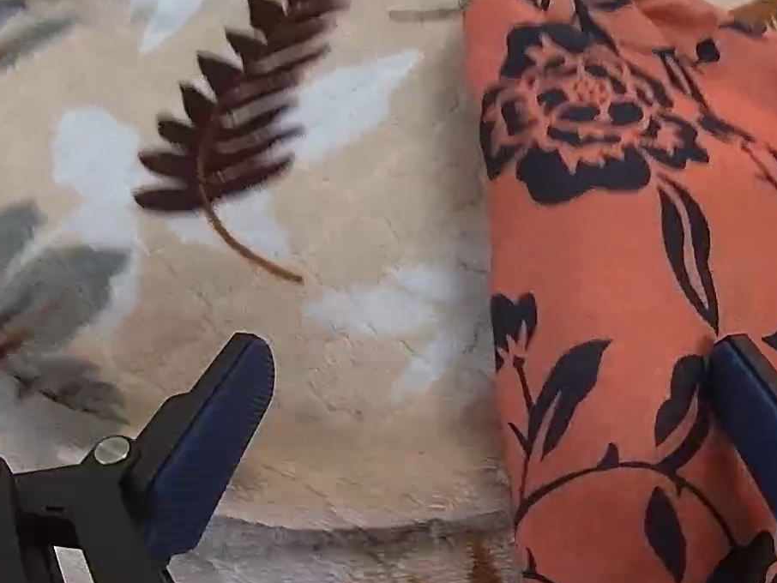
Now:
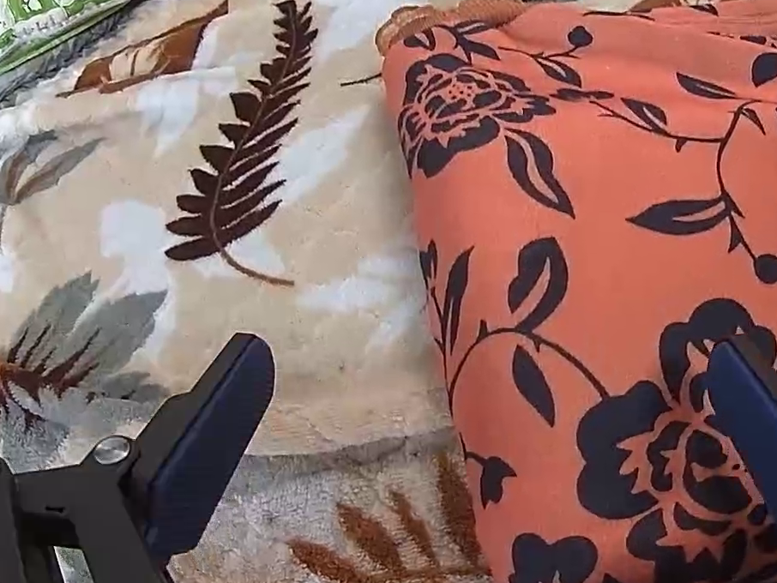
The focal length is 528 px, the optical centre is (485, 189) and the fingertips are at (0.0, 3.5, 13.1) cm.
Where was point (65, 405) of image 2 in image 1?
out of view
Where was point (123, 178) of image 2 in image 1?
[95, 77]
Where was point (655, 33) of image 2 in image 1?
out of view
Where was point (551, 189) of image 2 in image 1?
[703, 288]
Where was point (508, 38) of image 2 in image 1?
[636, 23]
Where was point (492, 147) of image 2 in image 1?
[642, 201]
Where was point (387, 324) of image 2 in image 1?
[422, 363]
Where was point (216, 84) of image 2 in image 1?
out of view
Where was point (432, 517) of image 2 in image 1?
out of view
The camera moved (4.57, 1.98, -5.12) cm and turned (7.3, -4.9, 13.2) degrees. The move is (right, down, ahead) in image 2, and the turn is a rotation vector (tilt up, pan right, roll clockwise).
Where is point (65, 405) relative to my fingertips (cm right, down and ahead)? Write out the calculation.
Match in image 1: out of view, so can't triangulate
Depth ≈ 14.6 cm
Right of the camera ≈ -16.7 cm
Down from the camera ≈ 8.6 cm
From the fingertips = (right, down, depth) - fingertips = (-16.7, 8.6, 14.6) - (0.0, 3.5, 13.1) = (-16.7, 5.1, 1.5) cm
Between the fingers? no
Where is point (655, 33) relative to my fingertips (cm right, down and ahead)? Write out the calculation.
Match in image 1: out of view, so can't triangulate
Depth ≈ 23.7 cm
Right of the camera ≈ 8.2 cm
Down from the camera ≈ -7.5 cm
From the fingertips = (right, down, depth) - fingertips = (8.2, -7.5, 23.7) - (0.0, 3.5, 13.1) = (8.2, -11.0, 10.6) cm
Between the fingers? no
